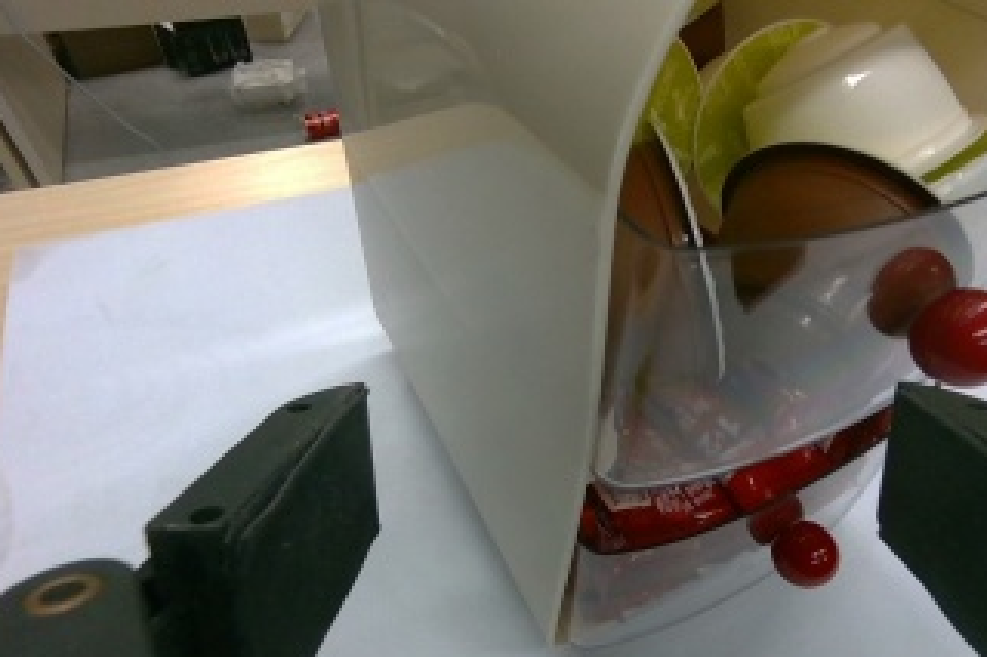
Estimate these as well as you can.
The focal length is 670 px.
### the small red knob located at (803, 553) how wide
approximately 1.6 cm

